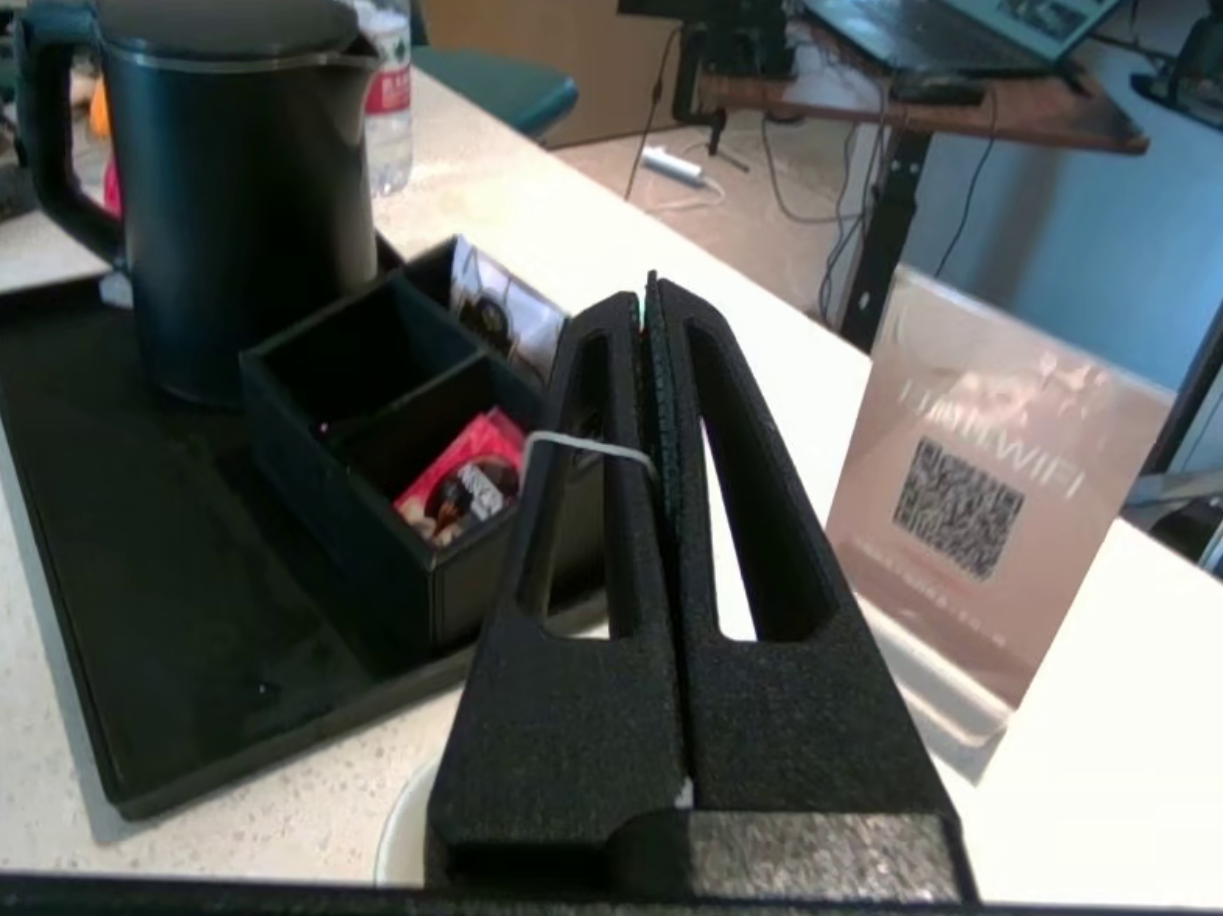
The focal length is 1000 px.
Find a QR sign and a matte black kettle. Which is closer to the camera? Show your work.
QR sign: at (956, 506), depth ≈ 37.6 cm
Matte black kettle: at (237, 58), depth ≈ 43.8 cm
Comparison: 37.6 < 43.8
Closer: QR sign
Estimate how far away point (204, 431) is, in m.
0.500
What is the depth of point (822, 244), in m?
2.310
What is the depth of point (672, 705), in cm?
7.5
